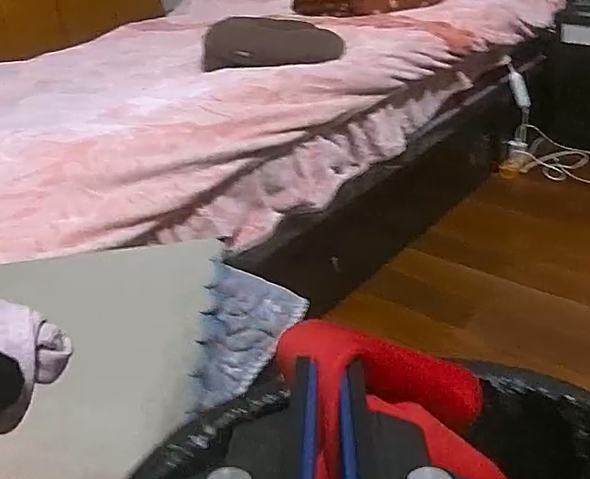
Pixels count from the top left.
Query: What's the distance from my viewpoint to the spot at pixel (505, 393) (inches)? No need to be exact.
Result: approximately 13 in
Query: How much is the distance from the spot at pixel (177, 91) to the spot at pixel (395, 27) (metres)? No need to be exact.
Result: approximately 0.61 m
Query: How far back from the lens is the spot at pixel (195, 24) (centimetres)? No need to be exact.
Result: approximately 208 cm
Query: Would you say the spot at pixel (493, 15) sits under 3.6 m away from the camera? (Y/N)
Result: Y
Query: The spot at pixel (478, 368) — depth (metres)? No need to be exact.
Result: approximately 0.34 m
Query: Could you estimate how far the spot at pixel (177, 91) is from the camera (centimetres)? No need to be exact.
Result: approximately 104 cm
